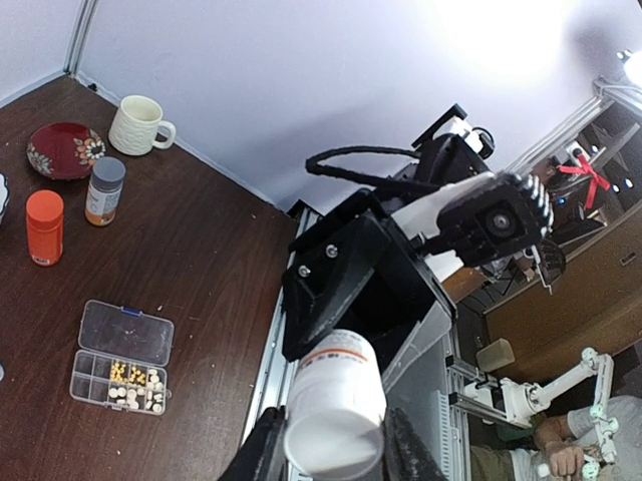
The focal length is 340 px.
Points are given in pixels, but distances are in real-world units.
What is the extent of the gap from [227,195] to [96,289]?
1.158 ft

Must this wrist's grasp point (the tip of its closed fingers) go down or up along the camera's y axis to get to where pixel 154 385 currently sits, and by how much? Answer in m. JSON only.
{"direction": "down", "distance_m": 0.126}

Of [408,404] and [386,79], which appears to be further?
[408,404]

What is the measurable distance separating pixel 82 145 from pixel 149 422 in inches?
19.88

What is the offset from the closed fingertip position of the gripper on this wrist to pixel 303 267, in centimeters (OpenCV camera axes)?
(-1.6, -4.4, 9.7)

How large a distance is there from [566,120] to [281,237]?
27.45 inches

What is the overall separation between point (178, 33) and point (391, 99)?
481 millimetres

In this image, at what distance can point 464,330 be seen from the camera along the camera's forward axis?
266.6 centimetres

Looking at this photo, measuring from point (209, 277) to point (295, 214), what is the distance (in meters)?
0.351

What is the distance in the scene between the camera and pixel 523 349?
2371 millimetres

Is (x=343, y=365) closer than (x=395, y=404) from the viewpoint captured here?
Yes

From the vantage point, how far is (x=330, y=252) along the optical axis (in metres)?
0.176

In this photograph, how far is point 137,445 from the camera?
33.0 centimetres

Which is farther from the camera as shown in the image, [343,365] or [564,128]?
[564,128]

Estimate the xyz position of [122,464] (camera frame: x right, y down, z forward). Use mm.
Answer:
(-254, 262, 303)

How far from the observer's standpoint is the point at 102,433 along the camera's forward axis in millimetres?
310

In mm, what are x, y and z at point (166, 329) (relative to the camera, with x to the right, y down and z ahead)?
(-225, 107, 418)

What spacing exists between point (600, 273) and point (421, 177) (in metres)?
2.766

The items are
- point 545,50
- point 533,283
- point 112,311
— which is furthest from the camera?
point 533,283

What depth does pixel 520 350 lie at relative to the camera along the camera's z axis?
2.395m

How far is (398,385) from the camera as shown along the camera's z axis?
0.681m

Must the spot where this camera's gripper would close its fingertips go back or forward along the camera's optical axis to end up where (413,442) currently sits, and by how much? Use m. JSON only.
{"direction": "back", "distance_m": 0.021}

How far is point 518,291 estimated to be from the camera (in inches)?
110.81

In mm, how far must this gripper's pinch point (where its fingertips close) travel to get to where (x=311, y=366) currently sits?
21

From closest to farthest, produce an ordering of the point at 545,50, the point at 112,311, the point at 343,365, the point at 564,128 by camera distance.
the point at 343,365, the point at 112,311, the point at 545,50, the point at 564,128

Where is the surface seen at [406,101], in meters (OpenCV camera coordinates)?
(0.157, -0.305, 0.635)

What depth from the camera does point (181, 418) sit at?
1.279 feet
